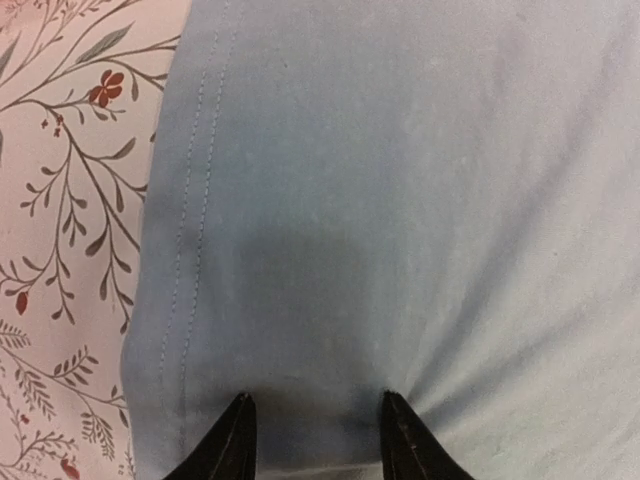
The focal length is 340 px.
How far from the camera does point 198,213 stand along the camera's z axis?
0.323 feet

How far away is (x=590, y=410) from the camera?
0.090 metres

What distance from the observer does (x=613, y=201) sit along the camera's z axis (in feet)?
0.303

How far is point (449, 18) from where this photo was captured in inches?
3.68

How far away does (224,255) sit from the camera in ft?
0.323

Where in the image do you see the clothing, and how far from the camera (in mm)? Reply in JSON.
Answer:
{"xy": [401, 200], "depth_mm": 95}

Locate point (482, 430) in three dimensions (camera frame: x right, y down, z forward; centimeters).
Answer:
(5.4, 6.4, 9.0)

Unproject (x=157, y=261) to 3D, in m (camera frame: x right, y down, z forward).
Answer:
(-0.050, 0.008, 0.099)

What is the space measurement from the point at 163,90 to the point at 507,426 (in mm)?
162

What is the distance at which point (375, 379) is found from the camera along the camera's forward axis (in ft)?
0.311

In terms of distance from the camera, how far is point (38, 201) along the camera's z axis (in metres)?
0.103

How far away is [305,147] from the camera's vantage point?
0.096 m

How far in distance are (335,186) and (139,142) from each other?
0.066m

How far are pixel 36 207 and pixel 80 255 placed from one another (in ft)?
0.106

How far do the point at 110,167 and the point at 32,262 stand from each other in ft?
0.178
